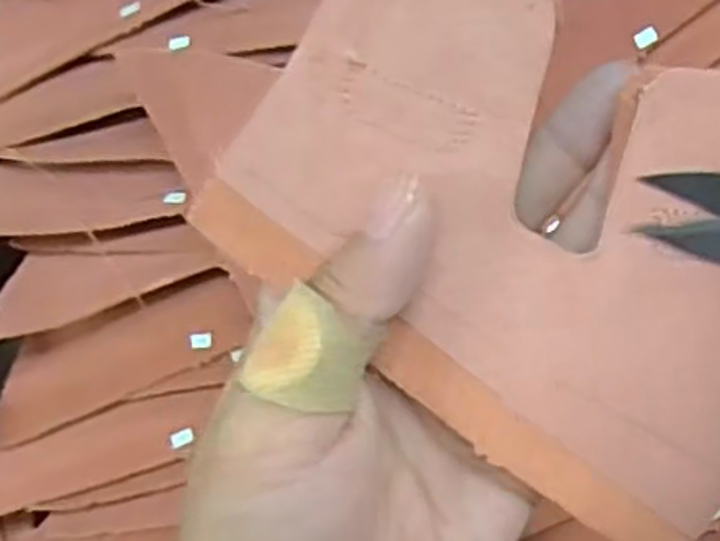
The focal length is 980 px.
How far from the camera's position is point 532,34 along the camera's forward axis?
200 mm

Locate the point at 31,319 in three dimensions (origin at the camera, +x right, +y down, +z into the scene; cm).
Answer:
(-11.1, 1.7, 37.0)

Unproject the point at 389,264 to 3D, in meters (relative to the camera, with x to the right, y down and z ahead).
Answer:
(0.006, -0.001, 0.194)

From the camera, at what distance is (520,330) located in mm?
210

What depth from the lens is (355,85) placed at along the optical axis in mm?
204

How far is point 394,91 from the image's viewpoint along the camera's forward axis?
0.204 meters

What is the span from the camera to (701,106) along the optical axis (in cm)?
20.6

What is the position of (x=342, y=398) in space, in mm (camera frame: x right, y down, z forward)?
(-3, 25, 196)

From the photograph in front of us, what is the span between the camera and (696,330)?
0.712 feet

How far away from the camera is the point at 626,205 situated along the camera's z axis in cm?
20.8

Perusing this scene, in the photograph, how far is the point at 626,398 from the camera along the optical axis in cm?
21.6

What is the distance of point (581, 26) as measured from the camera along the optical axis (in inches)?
13.43
